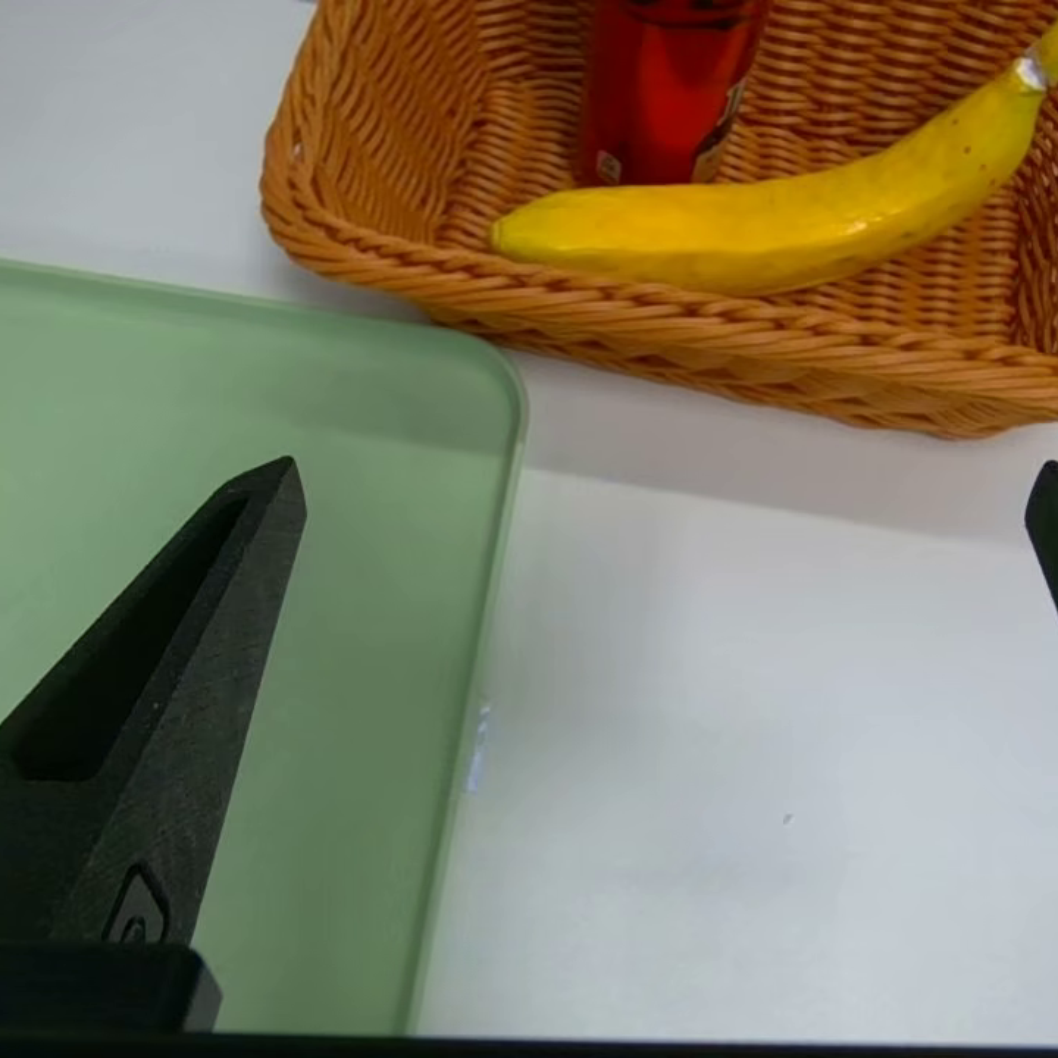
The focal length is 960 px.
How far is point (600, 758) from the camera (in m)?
0.306
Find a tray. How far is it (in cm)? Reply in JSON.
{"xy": [84, 391], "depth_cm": 33.9}
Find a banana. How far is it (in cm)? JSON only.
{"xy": [764, 237], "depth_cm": 33.3}
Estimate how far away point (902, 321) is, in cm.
36.2
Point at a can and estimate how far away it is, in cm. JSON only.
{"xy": [672, 46], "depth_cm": 29.5}
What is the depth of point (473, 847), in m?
0.293
